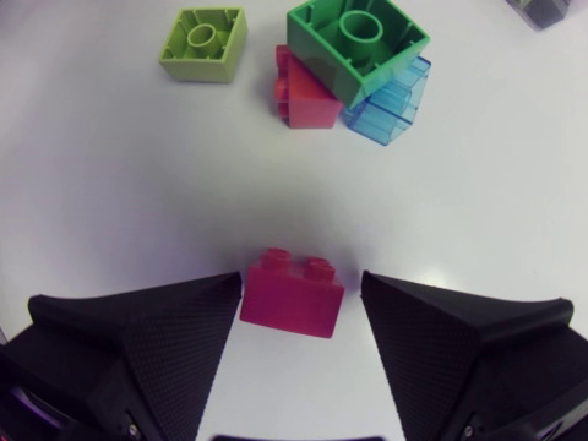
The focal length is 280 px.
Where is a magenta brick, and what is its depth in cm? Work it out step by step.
Pixel: (289, 300)
Edge pixels: (244, 282), (341, 302)
Size in the image = sqrt((341 - 244)^2 + (302 - 282)^2) = 99 px
True size ≈ 3.2 cm
Distance from the camera = focal length * true size / size in the image = 280 * 3.2 / 99 = 9.1 cm
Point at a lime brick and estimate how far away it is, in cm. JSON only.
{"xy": [205, 39], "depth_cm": 10.7}
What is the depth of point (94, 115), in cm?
11.6
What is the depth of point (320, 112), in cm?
10.0
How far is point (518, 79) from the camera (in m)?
0.128
